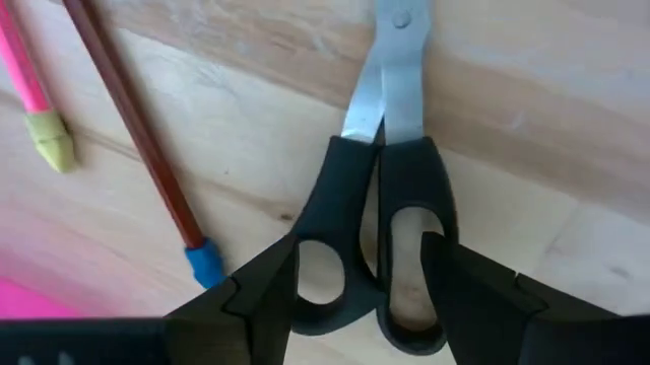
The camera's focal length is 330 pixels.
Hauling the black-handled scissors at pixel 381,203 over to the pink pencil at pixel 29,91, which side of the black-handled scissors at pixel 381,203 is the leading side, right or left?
Left
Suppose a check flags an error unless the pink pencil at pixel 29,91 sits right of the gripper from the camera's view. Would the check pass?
No
